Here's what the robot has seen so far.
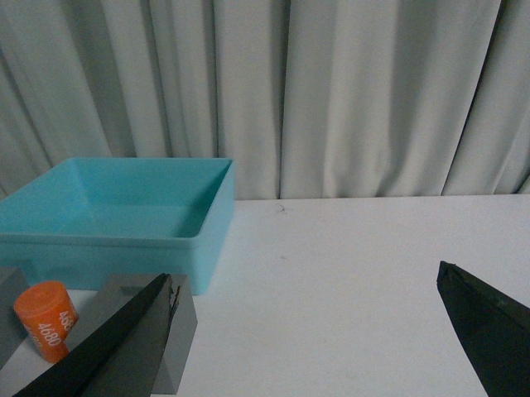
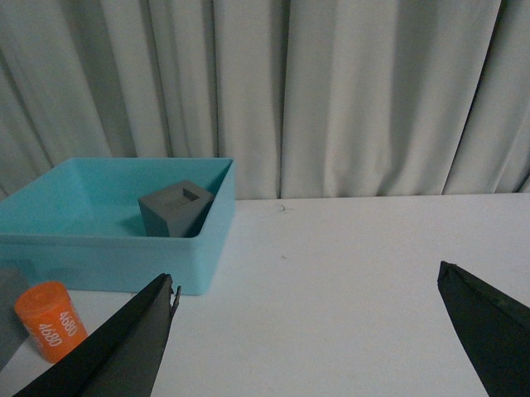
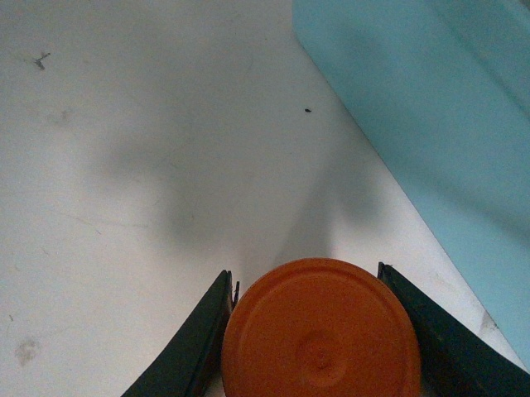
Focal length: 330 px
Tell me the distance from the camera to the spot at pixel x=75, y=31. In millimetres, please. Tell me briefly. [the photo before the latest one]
505 mm from the camera.
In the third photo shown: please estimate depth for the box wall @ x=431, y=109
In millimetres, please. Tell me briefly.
Depth: 120 mm.
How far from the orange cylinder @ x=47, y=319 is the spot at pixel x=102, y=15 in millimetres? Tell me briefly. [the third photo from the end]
Around 434 mm, point to point.
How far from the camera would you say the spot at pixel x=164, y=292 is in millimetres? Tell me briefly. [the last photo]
It's 157 mm away.
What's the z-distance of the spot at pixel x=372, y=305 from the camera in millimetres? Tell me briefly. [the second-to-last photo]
Estimated at 427 mm.
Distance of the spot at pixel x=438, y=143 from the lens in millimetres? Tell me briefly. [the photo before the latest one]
586 mm, roughly.
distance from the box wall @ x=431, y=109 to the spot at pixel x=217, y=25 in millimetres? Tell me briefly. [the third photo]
About 148 mm.
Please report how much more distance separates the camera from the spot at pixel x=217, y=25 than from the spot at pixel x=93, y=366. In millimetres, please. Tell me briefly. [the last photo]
Around 62 mm deeper.
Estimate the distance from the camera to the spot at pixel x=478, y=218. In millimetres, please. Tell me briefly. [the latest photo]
I'd estimate 129 mm.
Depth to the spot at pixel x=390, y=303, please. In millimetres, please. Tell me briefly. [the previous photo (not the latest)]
It's about 430 mm away.
